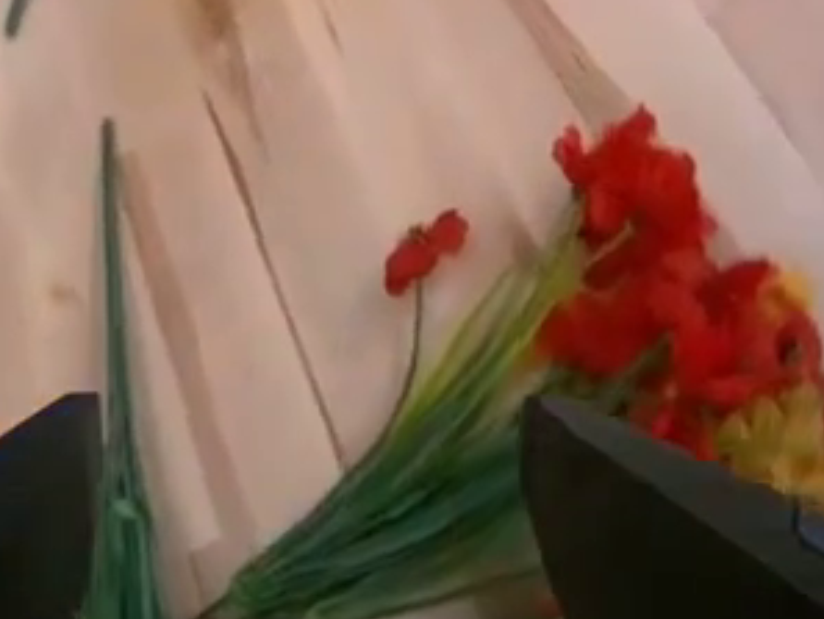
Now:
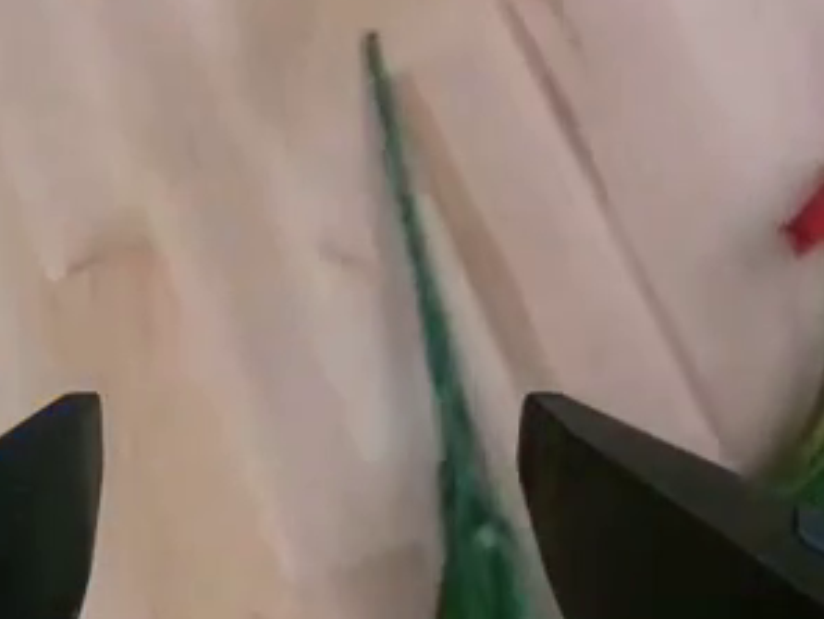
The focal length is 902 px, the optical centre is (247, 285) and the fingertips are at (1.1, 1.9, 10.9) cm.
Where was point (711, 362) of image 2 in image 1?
[329, 375]
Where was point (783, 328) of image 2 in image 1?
[385, 350]
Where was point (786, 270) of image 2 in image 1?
[388, 304]
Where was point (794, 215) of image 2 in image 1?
[387, 263]
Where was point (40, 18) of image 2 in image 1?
out of view
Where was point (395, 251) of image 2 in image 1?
[101, 289]
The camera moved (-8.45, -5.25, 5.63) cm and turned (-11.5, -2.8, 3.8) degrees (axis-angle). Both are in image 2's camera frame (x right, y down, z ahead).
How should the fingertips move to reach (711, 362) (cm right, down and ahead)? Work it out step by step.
Match in image 1: (329, 375)
Lens distortion: small
With the camera's turn undone = (329, 375) rotated by (11.5, 2.8, -3.8) degrees = (374, 186)
Parallax in x = 374 − 711 = -337 px
Pixels from centre = 374 − 247 = 127 px
Depth = (focal length × move right − pixels from centre × move ahead) / parallax = (902 × (-8.45) − 127 × 5.63) / (-337) = (-7621.9 − 715.01) / (-337) = -8336.91 / (-337) = 24.7 cm
Right of the camera = (x − centre x) × depth / focal length = (711 − 247) × 24.7 / 902 = 12.7 cm
Down from the camera = (y − centre y) × depth / focal length = (362 − 285) × 24.7 / 902 = 2.1 cm
From the fingertips = (right, down, depth) − fingertips = (12.7, 2.1, 24.7) − (1.1, 1.9, 10.9) = (11.6, 0.2, 13.8) cm
Would closing now pinch that exact spot? no
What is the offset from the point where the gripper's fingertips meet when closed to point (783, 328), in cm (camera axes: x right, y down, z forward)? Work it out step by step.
Match in image 1: (385, 350)
Lens distortion: small
With the camera's turn undone = (385, 350) rotated by (11.5, 2.8, -3.8) degrees = (430, 157)
Parallax in x = 430 − 783 = -353 px
Pixels from centre = 430 − 247 = 183 px
Depth = (focal length × move right − pixels from centre × move ahead) / parallax = (902 × (-8.45) − 183 × 5.63) / (-353) = (-7621.9 − 1030.29) / (-353) = -8652.19 / (-353) = 24.5 cm
Right of the camera = (x − centre x) × depth / focal length = (783 − 247) × 24.5 / 902 = 14.6 cm
Down from the camera = (y − centre y) × depth / focal length = (328 − 285) × 24.5 / 902 = 1.2 cm
From the fingertips = (right, down, depth) − fingertips = (14.6, 1.2, 24.5) − (1.1, 1.9, 10.9) = (13.5, -0.7, 13.6) cm
Would closing now pinch that exact spot? no
